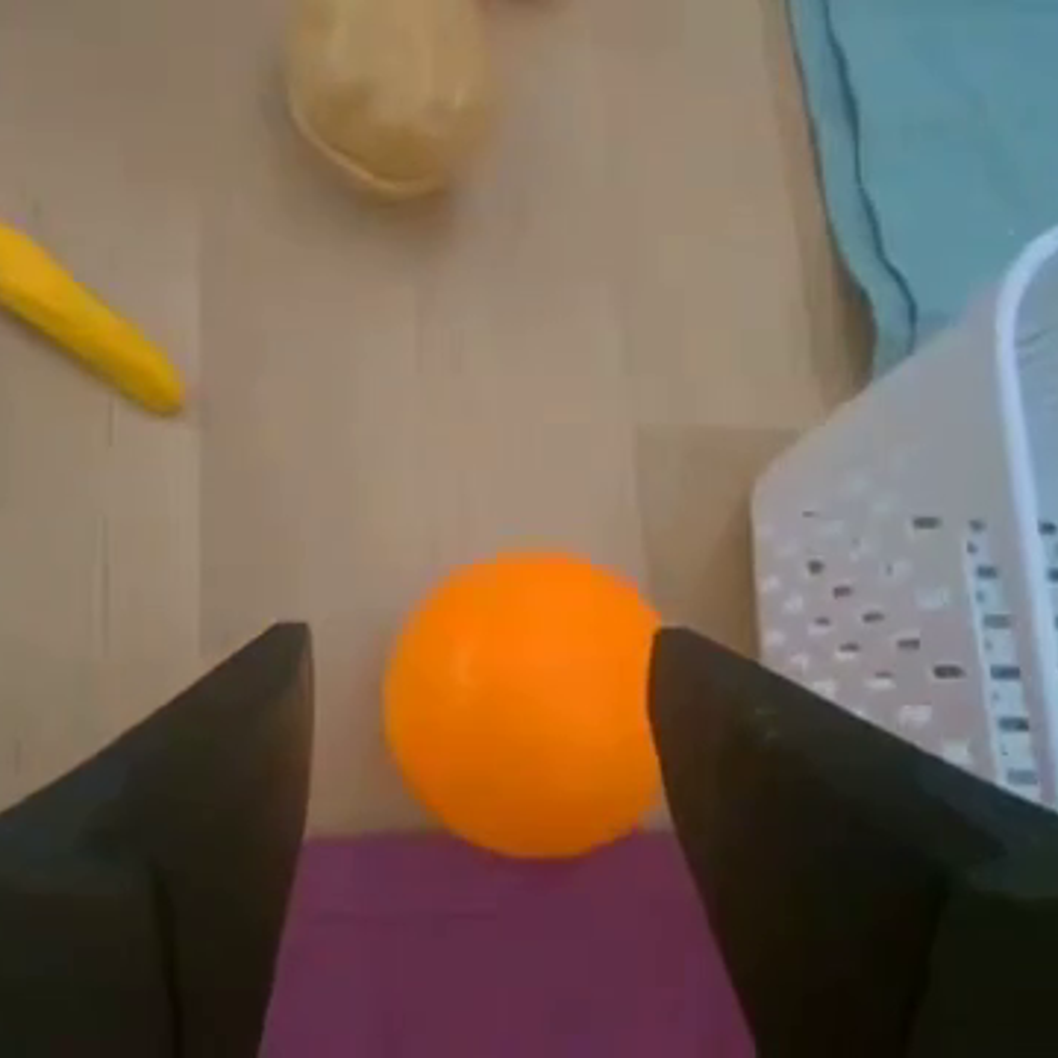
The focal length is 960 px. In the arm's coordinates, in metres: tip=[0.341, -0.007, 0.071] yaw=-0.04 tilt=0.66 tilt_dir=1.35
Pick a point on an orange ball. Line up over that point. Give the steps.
Orange ball: at (515, 724)
Spot straight below the gripper: (419, 723)
Offset right in the picture ≈ 0.015 m
Offset up in the picture ≈ 0.000 m
Picture right, in the arm's axes = (cos(yaw), sin(yaw)) = (cos(-0.04), sin(-0.04)) = (0.999, -0.040)
Picture up, in the arm's axes = (-sin(yaw), cos(yaw)) = (0.040, 0.999)
Move = offset right · picture right + offset up · picture up = 0.015 · (0.999, -0.040) + 0.000 · (0.040, 0.999) = (0.015, -0.001) m
Target = tip + move = (0.341, -0.007) + (0.015, -0.001) = (0.356, -0.008) m
Length of the move = √(0.015² + (-0.001)²) = 0.015 m
Lined up to begin with (within 0.02 m)? 0.015 < 0.02, so yes
